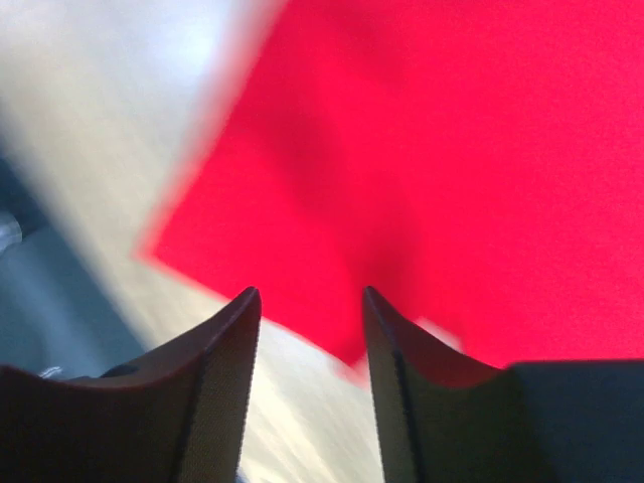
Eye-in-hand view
Is the red cloth at 453,131 less than 28 centimetres from the camera? Write 1 for yes and 0 for no.

1

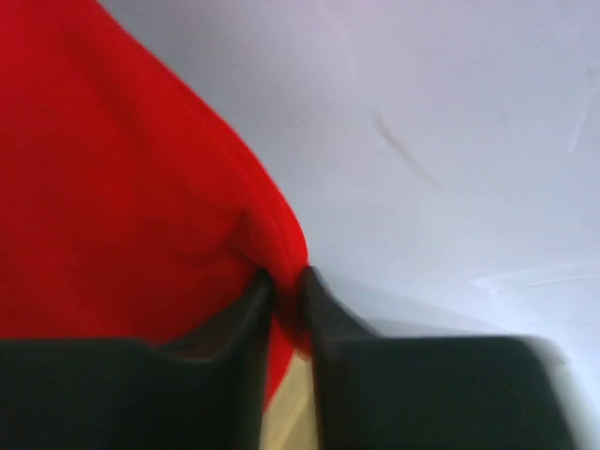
Is the spot at pixel 10,241 less than 30 centimetres from the camera? Write 1 for yes and 0 for no.

1

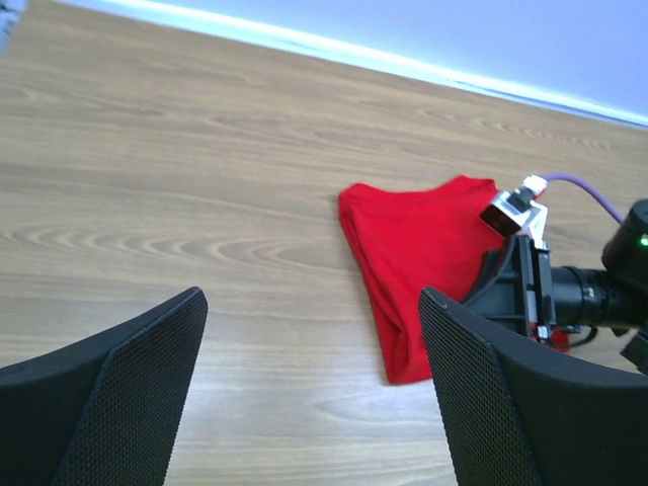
Is the red t-shirt at 426,238 less than 30 centimetres from the camera? Write 1 for yes and 0 for no.

0

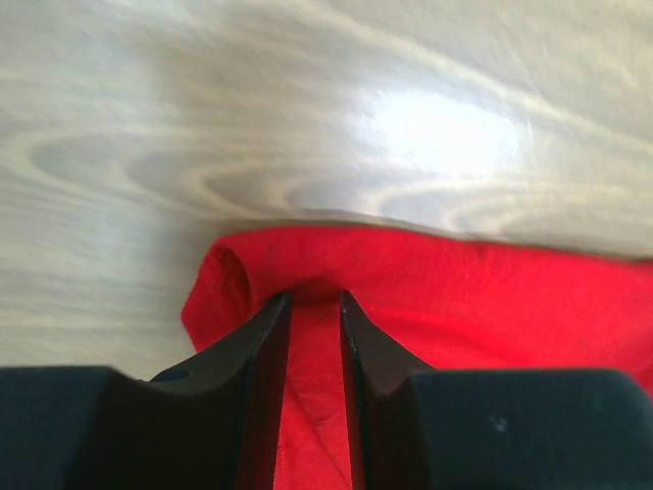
Is the red cloth at 490,297 less than 10 centimetres from the camera? Write 1 for yes and 0 for no.

0

